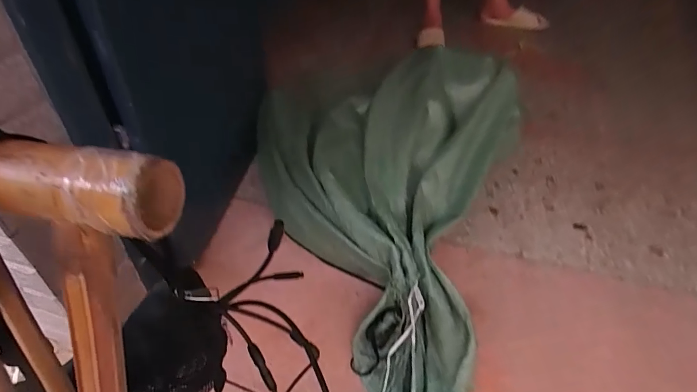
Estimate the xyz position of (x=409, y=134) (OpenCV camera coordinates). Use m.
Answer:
(0.118, -0.123, 0.887)

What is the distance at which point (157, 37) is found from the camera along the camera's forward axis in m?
0.855

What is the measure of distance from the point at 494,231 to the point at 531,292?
168 mm

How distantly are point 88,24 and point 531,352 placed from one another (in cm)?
92.1

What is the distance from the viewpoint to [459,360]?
67.9cm

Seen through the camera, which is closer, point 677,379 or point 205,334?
point 205,334

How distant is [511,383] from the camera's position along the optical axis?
2.498 ft

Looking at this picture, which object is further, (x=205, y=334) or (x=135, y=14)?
(x=135, y=14)

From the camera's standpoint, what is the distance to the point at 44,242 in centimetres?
51.5

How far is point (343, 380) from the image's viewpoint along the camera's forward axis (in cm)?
71.9

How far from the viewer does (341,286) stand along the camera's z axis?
87.1 cm

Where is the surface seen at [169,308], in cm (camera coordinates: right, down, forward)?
(-17.4, 10.8, 37.6)

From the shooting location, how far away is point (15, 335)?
28.7 cm

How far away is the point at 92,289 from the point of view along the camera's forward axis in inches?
8.74

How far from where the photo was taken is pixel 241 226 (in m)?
1.054

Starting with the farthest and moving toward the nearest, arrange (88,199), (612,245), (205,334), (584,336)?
(612,245) > (584,336) > (205,334) > (88,199)

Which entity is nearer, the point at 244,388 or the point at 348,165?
the point at 244,388

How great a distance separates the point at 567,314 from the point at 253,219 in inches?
28.41

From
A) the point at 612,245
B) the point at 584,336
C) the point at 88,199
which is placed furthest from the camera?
the point at 612,245

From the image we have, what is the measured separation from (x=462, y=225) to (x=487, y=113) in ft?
0.894

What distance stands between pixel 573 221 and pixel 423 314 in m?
0.538

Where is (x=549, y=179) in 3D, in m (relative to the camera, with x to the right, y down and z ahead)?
(0.509, -0.039, 1.158)

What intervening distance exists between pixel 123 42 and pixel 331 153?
48.4 cm
